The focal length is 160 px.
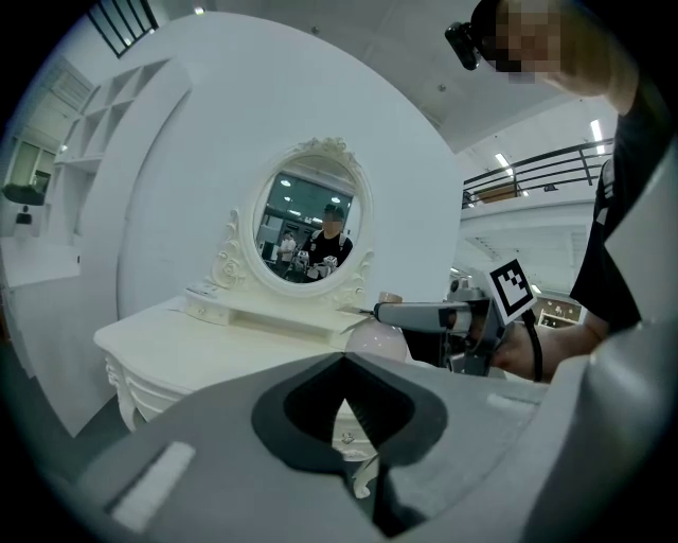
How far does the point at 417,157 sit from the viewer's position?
0.736 metres

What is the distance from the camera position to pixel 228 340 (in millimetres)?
411

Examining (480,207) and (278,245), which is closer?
(278,245)

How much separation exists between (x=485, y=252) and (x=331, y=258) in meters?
4.348

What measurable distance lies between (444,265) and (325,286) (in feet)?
2.416

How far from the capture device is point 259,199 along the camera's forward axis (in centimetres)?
58.1

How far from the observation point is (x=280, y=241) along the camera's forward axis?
0.634 m

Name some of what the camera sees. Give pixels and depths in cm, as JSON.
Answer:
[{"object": "bottle", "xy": [376, 340], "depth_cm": 17.1}]

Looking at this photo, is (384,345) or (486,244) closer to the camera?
(384,345)

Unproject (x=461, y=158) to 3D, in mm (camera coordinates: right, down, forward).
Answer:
(3191, -3027, 3092)

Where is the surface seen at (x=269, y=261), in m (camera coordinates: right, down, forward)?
(-0.292, -0.047, 0.627)

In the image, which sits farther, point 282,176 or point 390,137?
point 390,137

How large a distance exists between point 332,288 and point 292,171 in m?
0.537

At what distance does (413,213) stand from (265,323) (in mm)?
862

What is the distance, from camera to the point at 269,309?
1.791ft

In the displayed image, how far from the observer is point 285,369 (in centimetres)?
7.3

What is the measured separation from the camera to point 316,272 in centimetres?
67.9

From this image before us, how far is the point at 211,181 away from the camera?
503 mm
